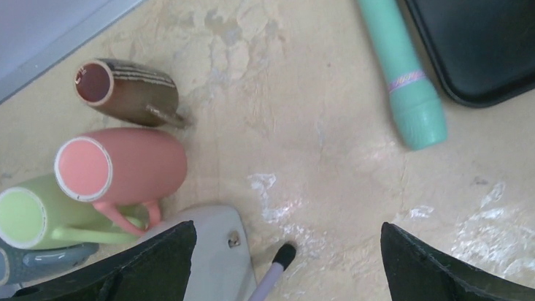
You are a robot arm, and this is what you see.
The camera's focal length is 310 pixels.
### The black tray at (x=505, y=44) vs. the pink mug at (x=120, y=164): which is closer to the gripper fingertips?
pink mug

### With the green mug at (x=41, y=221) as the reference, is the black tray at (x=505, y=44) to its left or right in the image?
right

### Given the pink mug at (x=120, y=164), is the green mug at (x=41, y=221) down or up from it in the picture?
down

